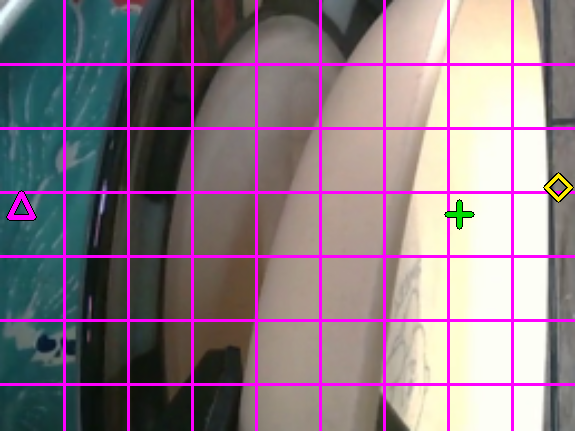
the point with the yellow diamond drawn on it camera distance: 255 mm
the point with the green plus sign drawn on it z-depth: 189 mm
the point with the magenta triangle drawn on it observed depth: 136 mm
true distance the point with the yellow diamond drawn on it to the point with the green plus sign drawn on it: 92 mm
